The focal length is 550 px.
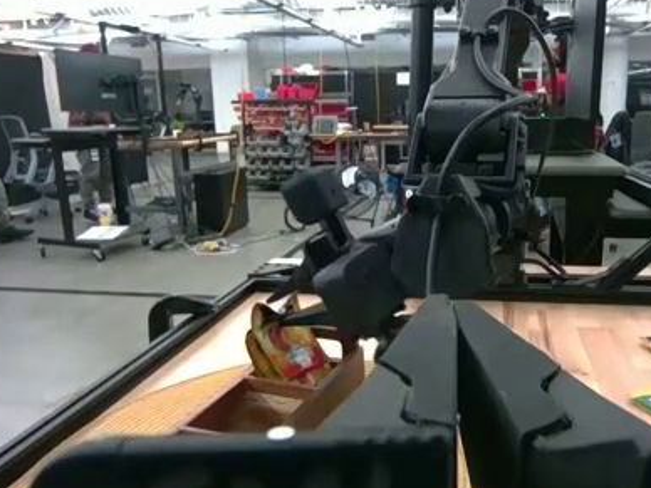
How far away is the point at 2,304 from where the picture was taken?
3054 millimetres

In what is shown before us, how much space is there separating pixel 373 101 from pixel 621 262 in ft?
13.414

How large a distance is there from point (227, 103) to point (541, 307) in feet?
15.389

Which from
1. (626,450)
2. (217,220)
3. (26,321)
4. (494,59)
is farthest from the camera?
(217,220)

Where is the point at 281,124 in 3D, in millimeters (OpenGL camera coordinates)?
(-358, 1008, -4676)

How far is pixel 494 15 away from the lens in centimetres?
36.9

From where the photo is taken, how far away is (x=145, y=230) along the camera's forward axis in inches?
159.52

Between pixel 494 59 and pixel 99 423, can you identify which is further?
pixel 99 423

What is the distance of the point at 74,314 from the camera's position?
112.37 inches

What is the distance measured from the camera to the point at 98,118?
13.502 ft

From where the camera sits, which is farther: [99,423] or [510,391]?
[99,423]

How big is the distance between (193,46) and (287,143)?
1.215m

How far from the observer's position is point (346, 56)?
4706 mm

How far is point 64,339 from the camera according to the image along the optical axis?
101.90 inches

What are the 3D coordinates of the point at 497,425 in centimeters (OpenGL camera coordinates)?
(2.3, -2.4, -7.0)

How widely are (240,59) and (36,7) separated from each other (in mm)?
1709

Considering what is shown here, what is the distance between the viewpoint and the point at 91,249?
3828mm

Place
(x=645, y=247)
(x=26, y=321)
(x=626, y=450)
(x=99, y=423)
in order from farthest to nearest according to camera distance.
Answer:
(x=26, y=321)
(x=645, y=247)
(x=99, y=423)
(x=626, y=450)

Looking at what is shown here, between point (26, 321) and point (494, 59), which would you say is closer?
point (494, 59)

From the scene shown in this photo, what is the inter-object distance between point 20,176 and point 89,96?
809 mm

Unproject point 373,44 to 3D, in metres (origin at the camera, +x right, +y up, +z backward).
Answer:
(0.418, 1.719, -4.619)

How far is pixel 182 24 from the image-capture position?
4792 mm

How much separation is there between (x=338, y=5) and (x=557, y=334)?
4.459 metres
